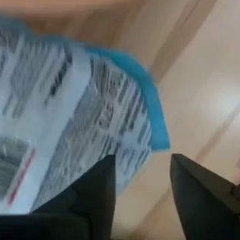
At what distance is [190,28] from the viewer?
15.6cm

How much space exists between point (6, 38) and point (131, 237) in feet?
0.641

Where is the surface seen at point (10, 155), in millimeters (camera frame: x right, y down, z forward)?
(-49, 16, 111)

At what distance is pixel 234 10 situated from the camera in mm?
159

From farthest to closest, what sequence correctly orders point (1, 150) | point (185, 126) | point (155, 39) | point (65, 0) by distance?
point (185, 126) > point (155, 39) > point (65, 0) > point (1, 150)

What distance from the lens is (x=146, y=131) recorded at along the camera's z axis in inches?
4.49

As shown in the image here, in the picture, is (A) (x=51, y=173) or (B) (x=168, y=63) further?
(B) (x=168, y=63)

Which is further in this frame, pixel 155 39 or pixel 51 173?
pixel 155 39

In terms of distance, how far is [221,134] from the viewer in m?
0.200

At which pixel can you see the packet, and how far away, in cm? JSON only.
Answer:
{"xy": [32, 129], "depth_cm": 11.0}

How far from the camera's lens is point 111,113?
0.113m

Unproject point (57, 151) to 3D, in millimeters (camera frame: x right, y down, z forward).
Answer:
(-29, 15, 114)

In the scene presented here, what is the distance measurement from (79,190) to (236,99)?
0.161 meters

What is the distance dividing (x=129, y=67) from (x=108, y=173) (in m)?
0.052

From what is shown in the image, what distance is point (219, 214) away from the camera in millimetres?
62

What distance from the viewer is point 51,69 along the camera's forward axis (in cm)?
10.5

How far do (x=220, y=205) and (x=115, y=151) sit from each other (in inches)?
2.40

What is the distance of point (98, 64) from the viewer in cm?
11.1
